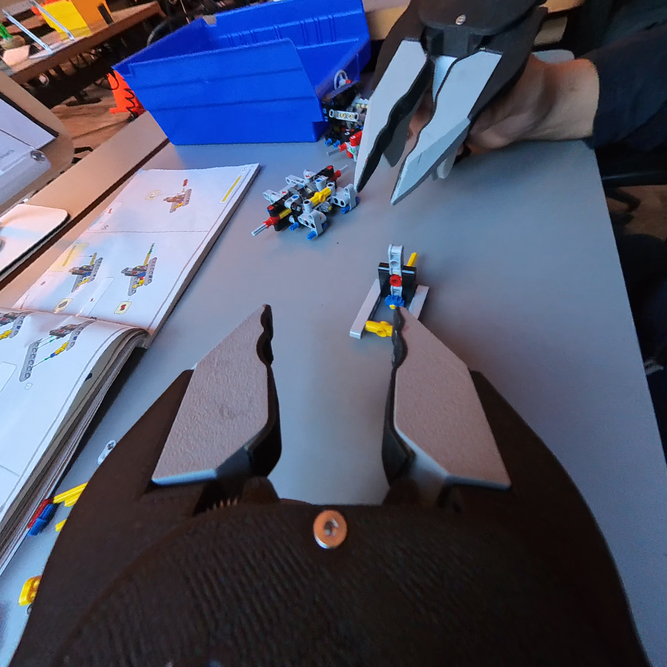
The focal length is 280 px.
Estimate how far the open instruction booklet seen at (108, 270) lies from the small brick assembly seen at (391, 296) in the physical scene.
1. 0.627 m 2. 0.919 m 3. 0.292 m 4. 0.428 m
3. 0.292 m

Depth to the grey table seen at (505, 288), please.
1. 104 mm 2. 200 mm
2. 200 mm

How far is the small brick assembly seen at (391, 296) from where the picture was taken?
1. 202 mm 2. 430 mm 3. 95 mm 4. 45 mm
1. 202 mm

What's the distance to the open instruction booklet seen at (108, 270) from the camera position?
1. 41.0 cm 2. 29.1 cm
2. 29.1 cm

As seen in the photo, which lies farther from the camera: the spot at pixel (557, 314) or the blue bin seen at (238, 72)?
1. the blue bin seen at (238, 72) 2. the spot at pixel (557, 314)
1. the blue bin seen at (238, 72)

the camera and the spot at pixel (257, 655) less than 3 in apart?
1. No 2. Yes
2. Yes

